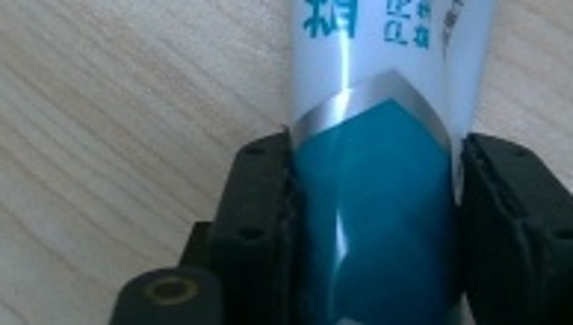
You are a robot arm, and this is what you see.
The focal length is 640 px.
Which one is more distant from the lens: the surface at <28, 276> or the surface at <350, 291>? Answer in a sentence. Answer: In terms of distance to the camera, between the surface at <28, 276> and the surface at <350, 291> the larger belongs to the surface at <28, 276>.
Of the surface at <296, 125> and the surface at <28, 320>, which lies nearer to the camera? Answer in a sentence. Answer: In this photo, of the surface at <296, 125> and the surface at <28, 320>, the one closer to the camera is the surface at <296, 125>.
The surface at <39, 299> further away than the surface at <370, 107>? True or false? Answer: true
